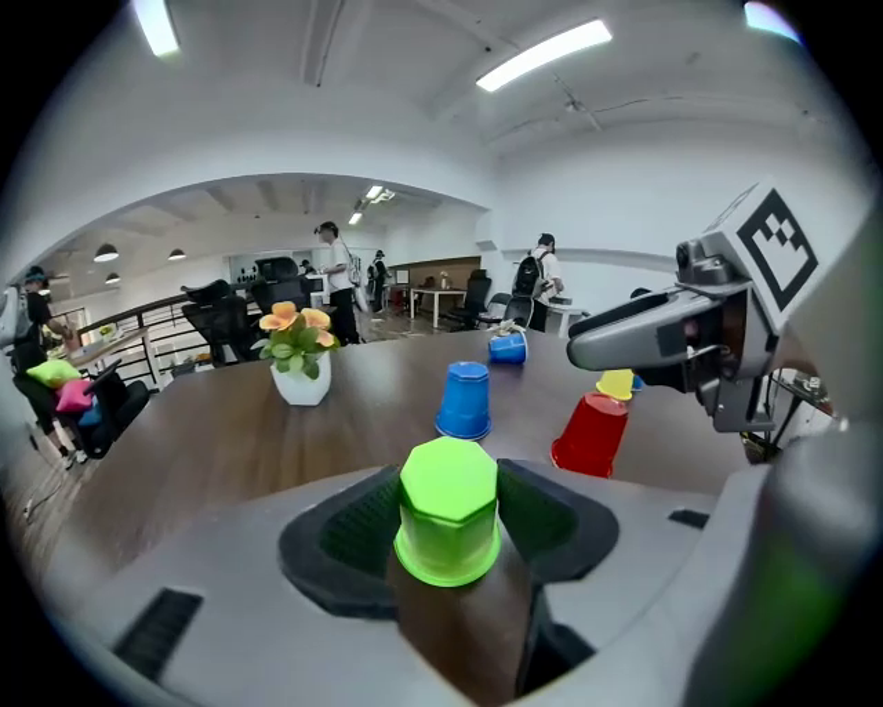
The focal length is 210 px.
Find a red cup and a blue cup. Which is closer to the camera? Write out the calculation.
Red cup: at (587, 448), depth ≈ 17.0 cm
Blue cup: at (464, 416), depth ≈ 23.0 cm
Depths: 17.0 < 23.0
Closer: red cup
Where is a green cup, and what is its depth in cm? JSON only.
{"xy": [446, 543], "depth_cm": 8.7}
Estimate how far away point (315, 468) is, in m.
0.178
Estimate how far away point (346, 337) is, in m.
2.684
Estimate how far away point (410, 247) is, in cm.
490.1
